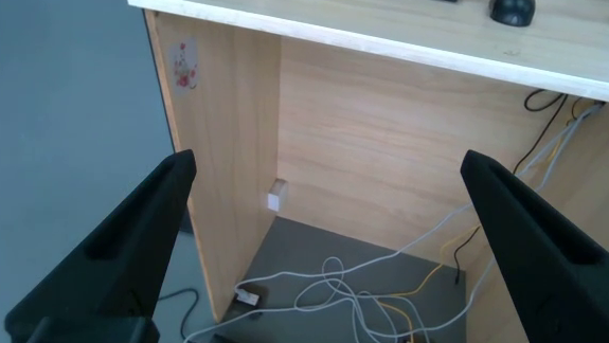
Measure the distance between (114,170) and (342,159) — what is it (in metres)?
0.966

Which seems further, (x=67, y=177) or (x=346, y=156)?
(x=67, y=177)

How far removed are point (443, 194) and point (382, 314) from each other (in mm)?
438

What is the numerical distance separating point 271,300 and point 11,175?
1179mm

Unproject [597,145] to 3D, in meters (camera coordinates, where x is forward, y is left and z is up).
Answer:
(0.734, -0.615, 0.054)

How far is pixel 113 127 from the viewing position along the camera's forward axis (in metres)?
1.611

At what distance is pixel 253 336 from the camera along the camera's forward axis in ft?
3.592

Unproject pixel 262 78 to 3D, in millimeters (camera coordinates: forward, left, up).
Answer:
(884, 104, 231)

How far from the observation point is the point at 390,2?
0.488 meters

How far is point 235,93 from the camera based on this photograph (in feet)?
2.533

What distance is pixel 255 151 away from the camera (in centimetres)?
98.7

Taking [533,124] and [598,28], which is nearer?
[598,28]

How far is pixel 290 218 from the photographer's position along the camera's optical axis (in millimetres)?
1385

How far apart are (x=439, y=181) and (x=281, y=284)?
0.618m

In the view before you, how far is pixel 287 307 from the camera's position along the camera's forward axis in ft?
3.797

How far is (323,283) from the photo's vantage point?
1.213 metres

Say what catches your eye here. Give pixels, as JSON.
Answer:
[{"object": "floor cables", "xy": [359, 294]}]

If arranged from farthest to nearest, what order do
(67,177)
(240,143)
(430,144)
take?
(67,177) > (430,144) > (240,143)
